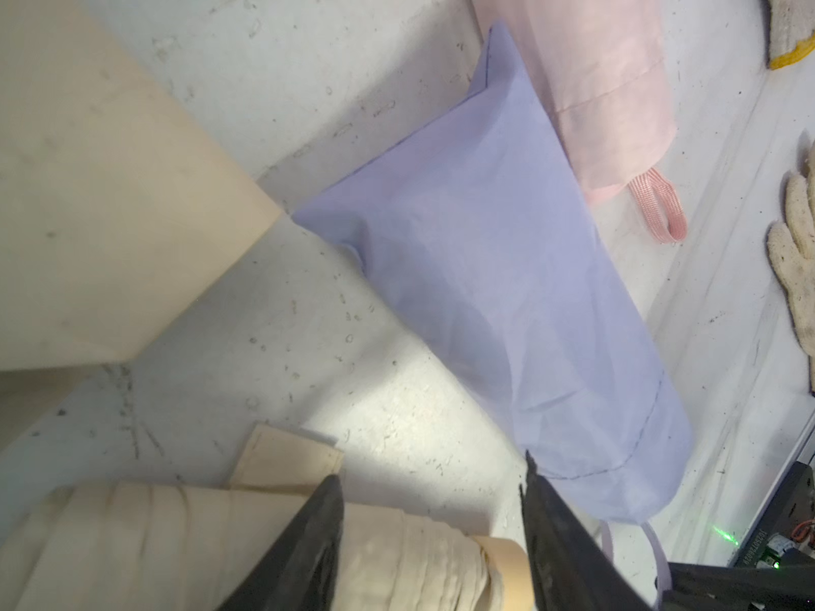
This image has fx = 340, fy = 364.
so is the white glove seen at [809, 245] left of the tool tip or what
no
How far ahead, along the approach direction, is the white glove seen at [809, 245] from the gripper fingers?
That'd be 19.3 centimeters.
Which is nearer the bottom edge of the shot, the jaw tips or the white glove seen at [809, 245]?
The jaw tips are nearer the bottom of the shot than the white glove seen at [809, 245].
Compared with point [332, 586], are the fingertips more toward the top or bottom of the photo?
The fingertips are nearer the top of the photo than point [332, 586].
